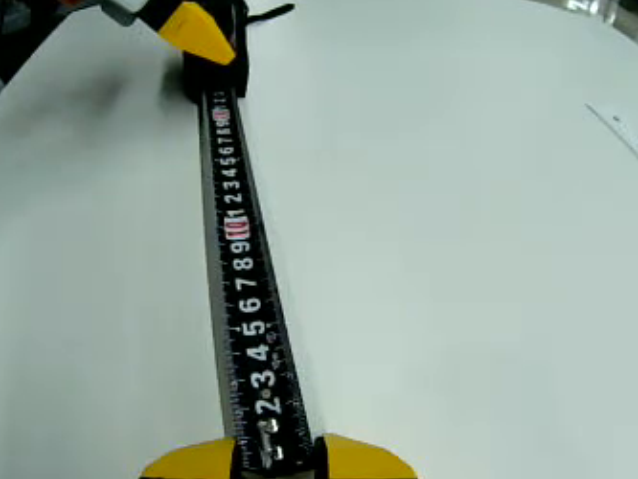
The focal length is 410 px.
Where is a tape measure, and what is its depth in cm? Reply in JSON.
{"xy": [269, 430], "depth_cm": 11.3}
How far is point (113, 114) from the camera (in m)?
0.269
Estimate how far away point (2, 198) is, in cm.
21.2
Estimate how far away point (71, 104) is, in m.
0.287
